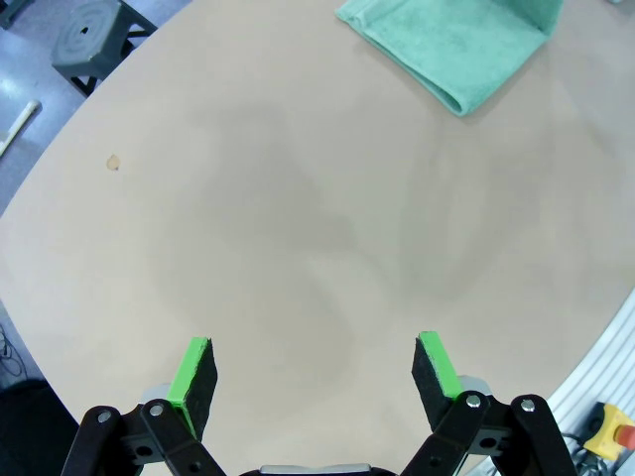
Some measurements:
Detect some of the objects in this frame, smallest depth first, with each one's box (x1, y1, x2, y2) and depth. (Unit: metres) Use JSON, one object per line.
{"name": "green cloth", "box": [336, 0, 563, 116], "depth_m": 0.319}
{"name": "gray plastic stool", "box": [52, 0, 157, 96], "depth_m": 0.838}
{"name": "white tube", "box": [0, 100, 41, 157], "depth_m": 1.194}

